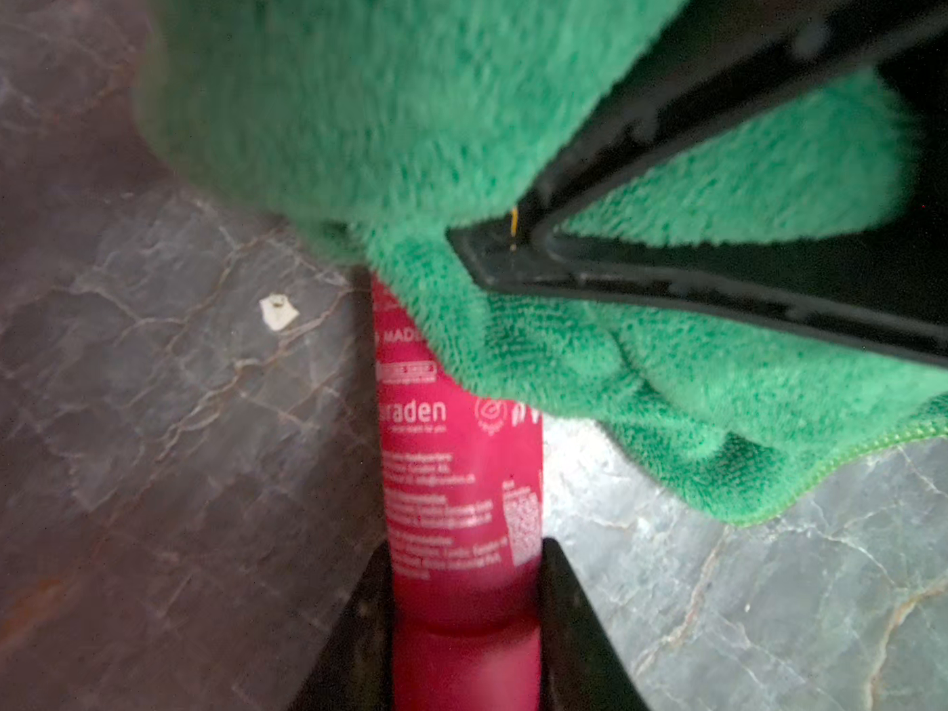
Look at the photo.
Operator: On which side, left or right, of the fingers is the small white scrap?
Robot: left
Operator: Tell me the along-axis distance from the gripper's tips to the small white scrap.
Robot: 2.4 centimeters
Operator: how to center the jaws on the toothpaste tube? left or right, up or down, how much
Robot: left: 0.2 centimeters and up: 2.9 centimeters
